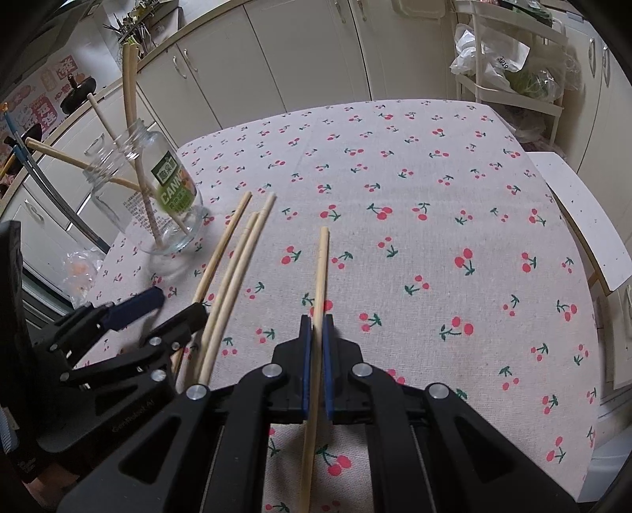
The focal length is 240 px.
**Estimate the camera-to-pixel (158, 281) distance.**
190 millimeters

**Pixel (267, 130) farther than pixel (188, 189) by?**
109 millimeters

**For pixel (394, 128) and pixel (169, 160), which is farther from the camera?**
Pixel (394, 128)

